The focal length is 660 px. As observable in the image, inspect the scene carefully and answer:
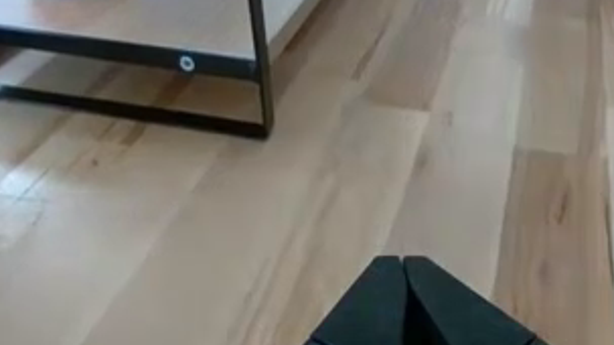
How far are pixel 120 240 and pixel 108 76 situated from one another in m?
0.142

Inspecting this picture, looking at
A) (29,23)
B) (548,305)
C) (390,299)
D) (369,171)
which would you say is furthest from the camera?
(29,23)

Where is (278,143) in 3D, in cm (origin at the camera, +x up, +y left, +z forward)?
(1.4, 1.3, 32.4)

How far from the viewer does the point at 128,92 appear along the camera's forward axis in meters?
0.367

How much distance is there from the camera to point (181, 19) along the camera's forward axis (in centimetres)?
33.2

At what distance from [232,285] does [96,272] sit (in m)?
0.054

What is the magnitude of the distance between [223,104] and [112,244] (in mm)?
110

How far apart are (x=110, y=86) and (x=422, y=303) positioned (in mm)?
321

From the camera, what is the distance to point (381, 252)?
0.853 ft

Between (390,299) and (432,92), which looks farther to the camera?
(432,92)

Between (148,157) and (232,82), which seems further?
(232,82)

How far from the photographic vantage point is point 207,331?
0.234 metres

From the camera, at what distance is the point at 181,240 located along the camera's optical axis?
0.889 ft

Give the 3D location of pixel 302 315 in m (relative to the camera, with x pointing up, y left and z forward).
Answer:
(-0.052, 0.001, 0.238)

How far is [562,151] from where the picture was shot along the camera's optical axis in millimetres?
307

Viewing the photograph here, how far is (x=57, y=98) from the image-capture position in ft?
1.186

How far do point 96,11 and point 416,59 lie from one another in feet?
0.584

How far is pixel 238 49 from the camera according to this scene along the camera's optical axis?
0.996 ft

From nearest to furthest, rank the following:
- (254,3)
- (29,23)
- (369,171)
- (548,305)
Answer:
(548,305) < (254,3) < (369,171) < (29,23)

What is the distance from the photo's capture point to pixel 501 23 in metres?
0.417

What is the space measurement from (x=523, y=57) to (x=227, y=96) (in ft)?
0.572

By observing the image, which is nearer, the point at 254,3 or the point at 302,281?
the point at 302,281

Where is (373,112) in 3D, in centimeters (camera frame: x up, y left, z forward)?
(3.1, -3.5, 34.0)
